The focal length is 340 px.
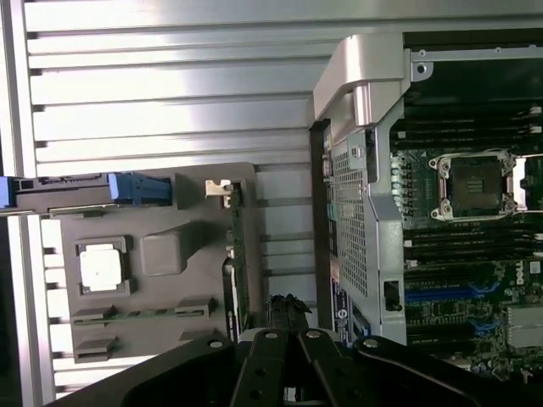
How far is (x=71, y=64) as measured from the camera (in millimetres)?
368

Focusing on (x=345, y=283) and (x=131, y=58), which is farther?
(x=131, y=58)

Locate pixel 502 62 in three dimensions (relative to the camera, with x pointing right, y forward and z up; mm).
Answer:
(155, 221, 97)

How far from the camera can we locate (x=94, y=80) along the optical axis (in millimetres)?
369

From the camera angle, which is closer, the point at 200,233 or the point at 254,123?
the point at 200,233

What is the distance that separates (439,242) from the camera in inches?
14.36

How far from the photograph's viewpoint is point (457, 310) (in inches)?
14.57

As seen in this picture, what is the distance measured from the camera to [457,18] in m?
0.373

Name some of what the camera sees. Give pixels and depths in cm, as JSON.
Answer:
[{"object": "parts tray", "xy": [153, 339], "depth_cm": 36.9}, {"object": "computer case", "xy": [365, 76], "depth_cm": 21.0}]

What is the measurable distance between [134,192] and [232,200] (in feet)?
0.286

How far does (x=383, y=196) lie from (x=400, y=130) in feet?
0.522

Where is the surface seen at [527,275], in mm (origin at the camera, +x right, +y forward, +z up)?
(289, 371, -77)

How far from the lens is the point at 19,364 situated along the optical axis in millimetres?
375

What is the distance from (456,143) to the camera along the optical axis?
36.2 centimetres

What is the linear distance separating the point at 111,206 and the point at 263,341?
16.6 cm

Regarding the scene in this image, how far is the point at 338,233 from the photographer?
0.318m

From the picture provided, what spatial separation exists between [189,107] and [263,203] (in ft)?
0.448

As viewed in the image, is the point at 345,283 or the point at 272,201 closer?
the point at 345,283
